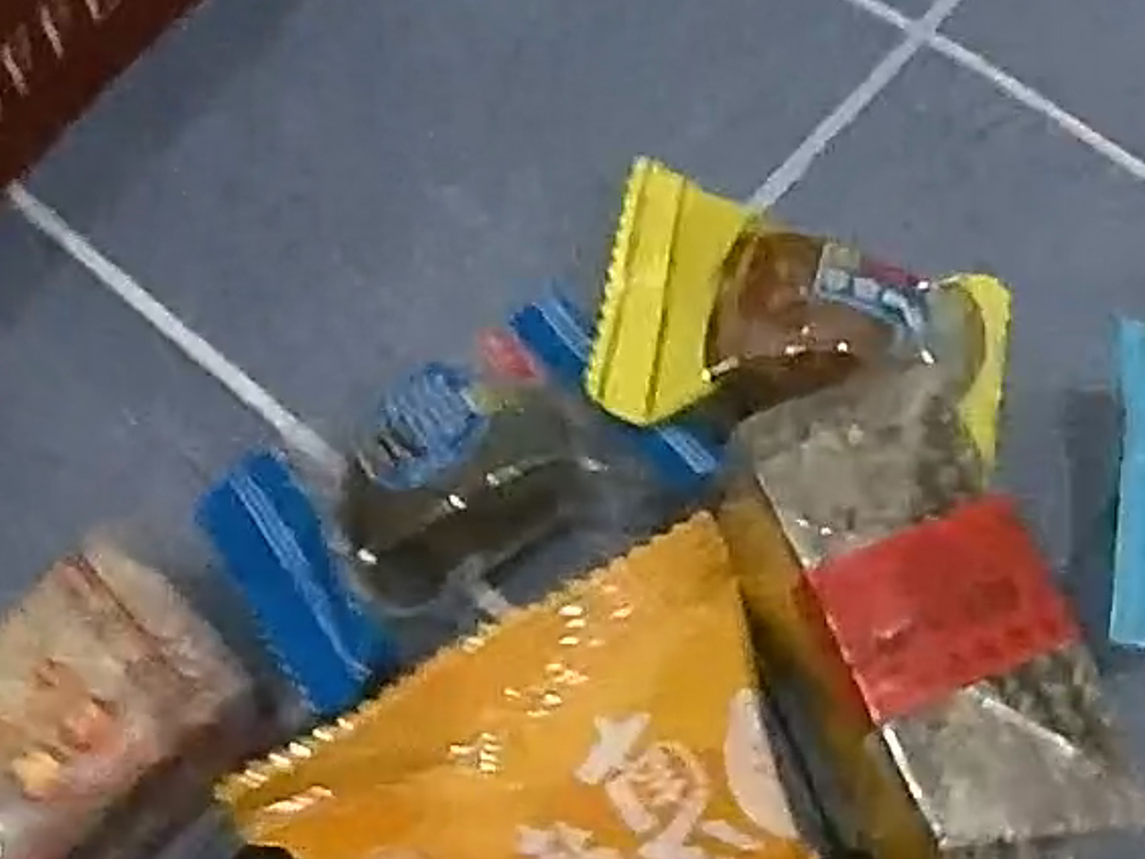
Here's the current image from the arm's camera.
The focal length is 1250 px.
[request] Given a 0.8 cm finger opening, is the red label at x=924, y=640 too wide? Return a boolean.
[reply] true
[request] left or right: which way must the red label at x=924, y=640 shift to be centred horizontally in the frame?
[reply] left
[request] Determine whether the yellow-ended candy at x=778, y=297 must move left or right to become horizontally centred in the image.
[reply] left
